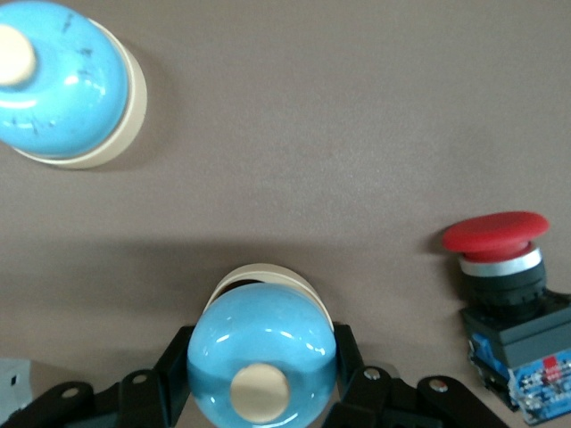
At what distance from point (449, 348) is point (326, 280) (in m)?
0.066

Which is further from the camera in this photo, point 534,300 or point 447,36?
point 447,36

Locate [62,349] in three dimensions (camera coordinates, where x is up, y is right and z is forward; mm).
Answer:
(-61, -102, 154)

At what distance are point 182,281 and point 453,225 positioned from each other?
126 mm

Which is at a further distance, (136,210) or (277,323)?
(136,210)

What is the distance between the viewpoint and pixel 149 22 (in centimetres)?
15.5

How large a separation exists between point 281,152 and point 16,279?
5.20 inches

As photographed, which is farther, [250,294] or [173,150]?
[173,150]

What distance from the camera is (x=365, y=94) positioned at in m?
0.158

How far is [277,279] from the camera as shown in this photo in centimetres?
14.7

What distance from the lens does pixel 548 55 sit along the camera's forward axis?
16.0 centimetres

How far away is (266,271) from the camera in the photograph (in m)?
0.147

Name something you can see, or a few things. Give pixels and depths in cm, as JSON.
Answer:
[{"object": "blue bell", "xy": [258, 332], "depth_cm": 11.8}]

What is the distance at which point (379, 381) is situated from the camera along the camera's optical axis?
0.109 m

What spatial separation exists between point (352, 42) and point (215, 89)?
2.62 inches

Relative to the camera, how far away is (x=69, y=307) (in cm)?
15.4

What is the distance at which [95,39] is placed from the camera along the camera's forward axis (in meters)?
0.128

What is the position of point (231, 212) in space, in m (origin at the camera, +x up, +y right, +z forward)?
(0.001, -0.025, 0.156)
